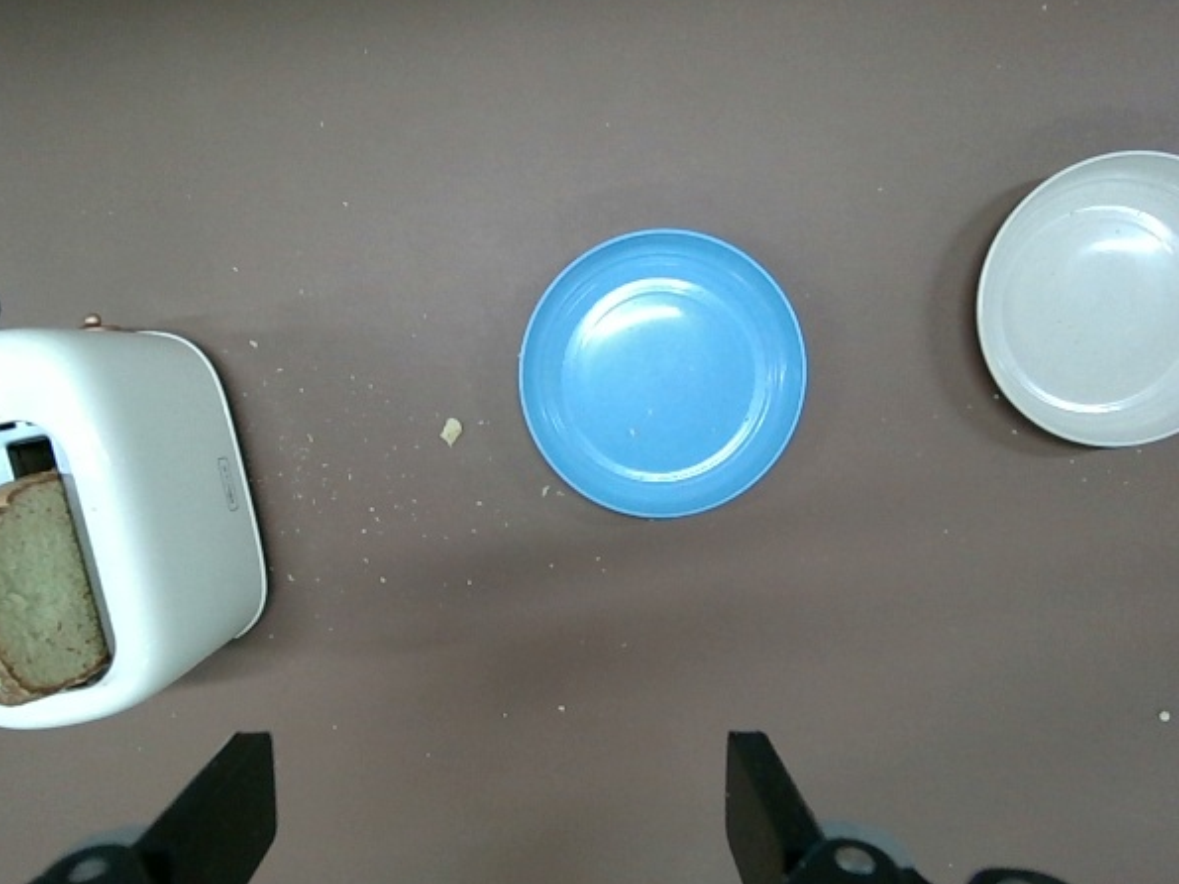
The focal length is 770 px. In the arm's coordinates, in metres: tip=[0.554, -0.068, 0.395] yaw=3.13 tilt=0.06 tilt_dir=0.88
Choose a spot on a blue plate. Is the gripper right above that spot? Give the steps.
Blue plate: at (664, 371)
Spot straight below the gripper: (559, 471)
Offset right in the image ≈ 0.076 m
Offset up in the image ≈ 0.069 m
Image right, in the arm's axes = (cos(yaw), sin(yaw)) = (cos(3.13), sin(3.13)) = (-1.000, 0.012)
Image up, in the arm's axes = (-sin(yaw), cos(yaw)) = (-0.012, -1.000)
Move = offset right · image right + offset up · image up = 0.076 · (-1.000, 0.012) + 0.069 · (-0.012, -1.000) = (-0.077, -0.068) m
Goal = tip + move = (0.554, -0.068) + (-0.077, -0.068) = (0.477, -0.136) m
Length of the move = √((-0.077)² + (-0.068)²) = 0.103 m
Lined up (within 0.02 m)? 0.103 ≥ 0.02, so no
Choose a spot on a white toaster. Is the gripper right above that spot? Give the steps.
White toaster: at (151, 490)
Spot straight below the gripper: (559, 471)
Offset right in the image ≈ -0.230 m
Offset up in the image ≈ 0.011 m (measured in the arm's xy plane; from this camera angle, the point appears below the landing spot)
Image right, in the arm's axes = (cos(yaw), sin(yaw)) = (cos(3.13), sin(3.13)) = (-1.000, 0.012)
Image up, in the arm's axes = (-sin(yaw), cos(yaw)) = (-0.012, -1.000)
Move = offset right · image right + offset up · image up = -0.230 · (-1.000, 0.012) + 0.011 · (-0.012, -1.000) = (0.230, -0.014) m
Goal = tip + move = (0.554, -0.068) + (0.230, -0.014) = (0.784, -0.082) m
Length of the move = √(0.230² + (-0.014)²) = 0.230 m
Lined up (within 0.02 m)? 0.230 ≥ 0.02, so no
